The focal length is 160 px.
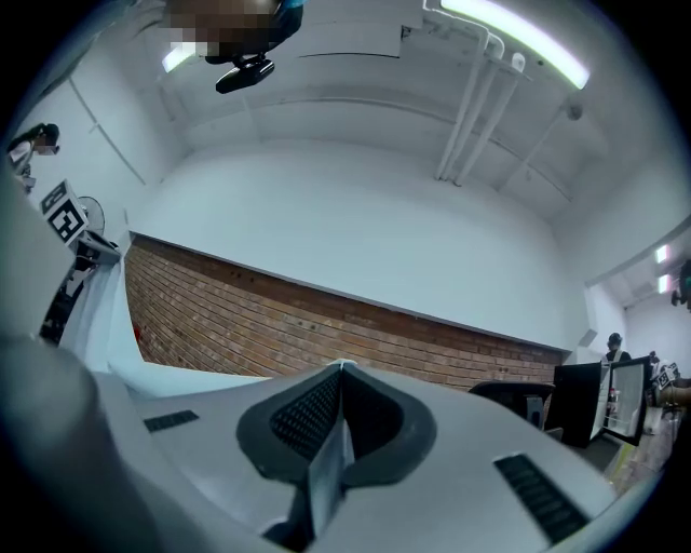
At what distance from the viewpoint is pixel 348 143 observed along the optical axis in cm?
148.5

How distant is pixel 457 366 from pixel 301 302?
3.540 feet

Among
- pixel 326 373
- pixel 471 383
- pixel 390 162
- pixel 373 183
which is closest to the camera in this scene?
pixel 326 373

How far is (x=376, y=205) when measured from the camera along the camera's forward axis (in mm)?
1120

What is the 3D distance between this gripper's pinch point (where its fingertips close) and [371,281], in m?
0.819

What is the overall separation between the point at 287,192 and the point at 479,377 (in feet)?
6.419

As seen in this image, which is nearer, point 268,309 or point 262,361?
point 262,361

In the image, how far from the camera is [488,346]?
89.3 centimetres

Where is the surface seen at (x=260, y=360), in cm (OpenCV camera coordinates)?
(-50.6, 46.2, 86.8)

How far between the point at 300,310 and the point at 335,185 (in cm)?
100.6

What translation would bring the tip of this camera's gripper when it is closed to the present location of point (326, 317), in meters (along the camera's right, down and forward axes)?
(-0.104, 0.151, 0.868)

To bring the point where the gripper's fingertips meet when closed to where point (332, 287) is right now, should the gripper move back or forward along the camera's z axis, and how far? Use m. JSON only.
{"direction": "forward", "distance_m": 0.786}

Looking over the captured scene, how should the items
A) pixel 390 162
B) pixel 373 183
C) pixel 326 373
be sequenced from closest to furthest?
pixel 326 373
pixel 373 183
pixel 390 162

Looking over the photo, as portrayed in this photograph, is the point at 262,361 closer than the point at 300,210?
Yes

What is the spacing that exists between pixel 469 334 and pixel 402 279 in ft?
2.071

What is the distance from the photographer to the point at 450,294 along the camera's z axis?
88.6 cm

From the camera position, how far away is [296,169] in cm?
129.8

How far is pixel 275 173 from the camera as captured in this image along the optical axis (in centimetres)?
128.3

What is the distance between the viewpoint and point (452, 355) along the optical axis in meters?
0.882

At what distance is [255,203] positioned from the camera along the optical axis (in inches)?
44.77

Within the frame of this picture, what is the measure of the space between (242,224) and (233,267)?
0.330 metres

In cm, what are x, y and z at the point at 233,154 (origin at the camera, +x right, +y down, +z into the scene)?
(-137.9, -159.4, 148.2)

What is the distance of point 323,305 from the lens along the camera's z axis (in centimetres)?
100.1

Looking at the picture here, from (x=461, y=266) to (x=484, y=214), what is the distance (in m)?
0.717

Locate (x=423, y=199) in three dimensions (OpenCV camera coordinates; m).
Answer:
(0.639, -0.683, 1.165)

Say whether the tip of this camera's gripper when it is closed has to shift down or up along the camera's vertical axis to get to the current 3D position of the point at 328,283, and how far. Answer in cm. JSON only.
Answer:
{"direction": "up", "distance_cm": 5.2}

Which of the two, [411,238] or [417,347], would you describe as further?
[411,238]
